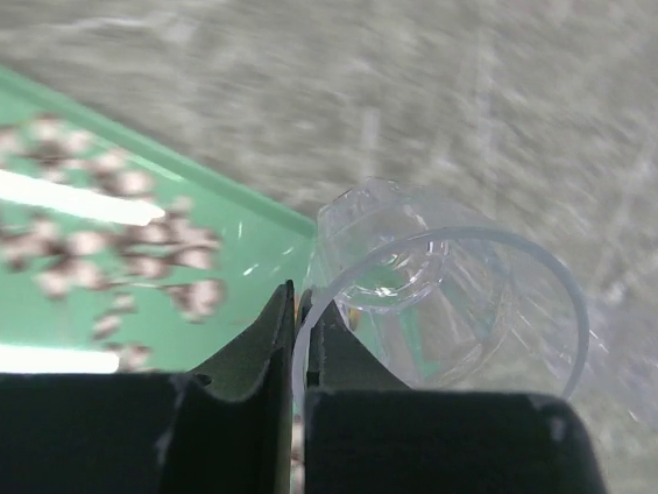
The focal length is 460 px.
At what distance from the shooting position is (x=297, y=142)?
12.62 inches

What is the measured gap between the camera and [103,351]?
287mm

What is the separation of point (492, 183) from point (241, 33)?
0.732 feet

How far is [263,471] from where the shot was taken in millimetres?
62

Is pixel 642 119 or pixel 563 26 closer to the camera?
pixel 563 26

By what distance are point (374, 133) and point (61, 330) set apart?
24.8cm

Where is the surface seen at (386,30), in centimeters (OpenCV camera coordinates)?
(4.2, -15.9, 33.4)

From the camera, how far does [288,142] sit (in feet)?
1.045

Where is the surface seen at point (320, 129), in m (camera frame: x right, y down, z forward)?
(-0.006, -0.083, 0.325)

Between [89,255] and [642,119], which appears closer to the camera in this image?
[89,255]

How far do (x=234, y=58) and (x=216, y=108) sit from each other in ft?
0.119

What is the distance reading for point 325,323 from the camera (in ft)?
0.359

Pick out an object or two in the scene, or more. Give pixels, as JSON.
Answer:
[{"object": "held glass", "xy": [446, 300]}]

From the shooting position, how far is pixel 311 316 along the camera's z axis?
114 mm

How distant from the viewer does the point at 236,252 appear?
0.309 m

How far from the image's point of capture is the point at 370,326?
0.233 m

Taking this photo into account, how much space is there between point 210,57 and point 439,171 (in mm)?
187

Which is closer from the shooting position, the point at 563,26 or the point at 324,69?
the point at 324,69
